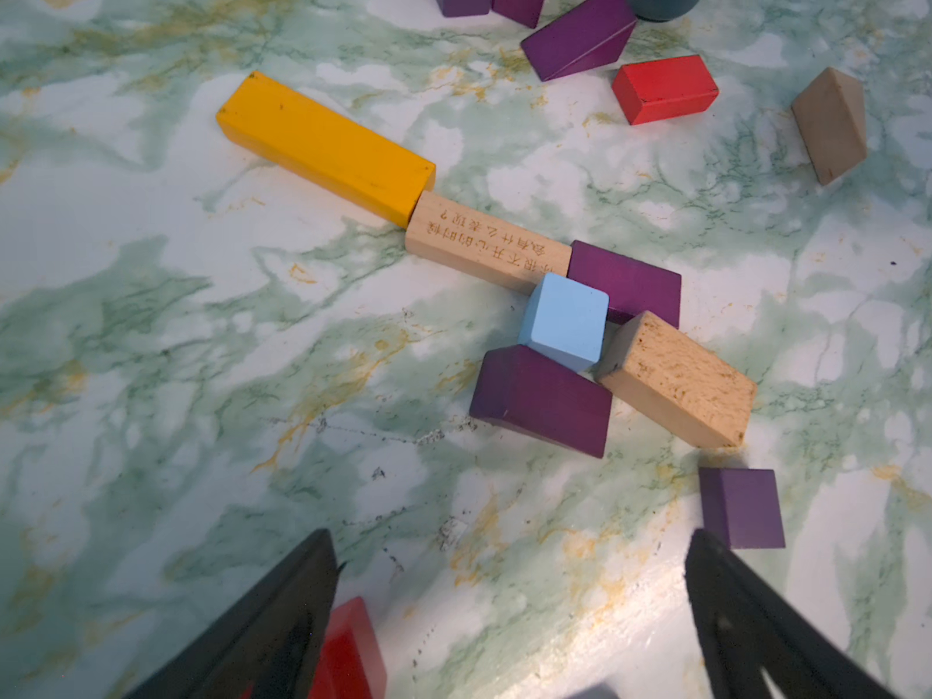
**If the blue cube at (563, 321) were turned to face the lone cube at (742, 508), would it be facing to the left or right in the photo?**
right

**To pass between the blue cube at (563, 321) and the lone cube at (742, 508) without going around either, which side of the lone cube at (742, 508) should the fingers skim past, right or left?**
left

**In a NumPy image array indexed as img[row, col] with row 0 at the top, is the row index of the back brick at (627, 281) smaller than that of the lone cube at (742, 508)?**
yes

